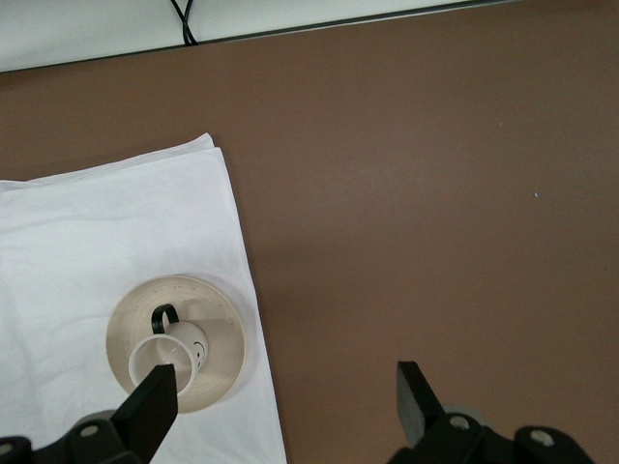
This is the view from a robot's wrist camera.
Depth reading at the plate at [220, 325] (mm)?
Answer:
Roughly 613 mm.
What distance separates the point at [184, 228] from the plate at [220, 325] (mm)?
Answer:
Roughly 169 mm.
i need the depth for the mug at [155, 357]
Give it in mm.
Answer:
Roughly 605 mm.
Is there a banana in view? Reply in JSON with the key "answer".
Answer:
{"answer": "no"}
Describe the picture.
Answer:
A white mug with a black handle sits on a beige plate on a white cloth, which lies on a brown surface, with black gripper parts at the bottom edge.
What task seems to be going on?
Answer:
The robot seems to be placing a mug on a plate or picking it up from there.
